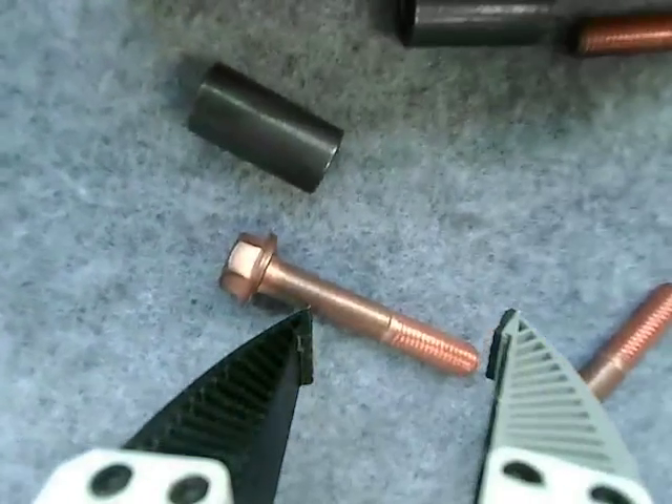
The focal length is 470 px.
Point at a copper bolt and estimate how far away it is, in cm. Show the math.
Position in the image: (347, 308)
Endpoints: (228, 257), (469, 343)
Span in the image = √((469 − 228)² + (343 − 257)²) = 256 px
Physical span ≈ 7.1 cm
Depth = focal length × physical span / span in the image = 470 × 7.1 / 256 = 13.0 cm
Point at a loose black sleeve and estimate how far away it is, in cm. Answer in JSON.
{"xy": [266, 127], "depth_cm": 10.9}
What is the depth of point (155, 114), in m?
0.120
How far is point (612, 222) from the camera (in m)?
0.134
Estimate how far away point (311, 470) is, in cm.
13.9
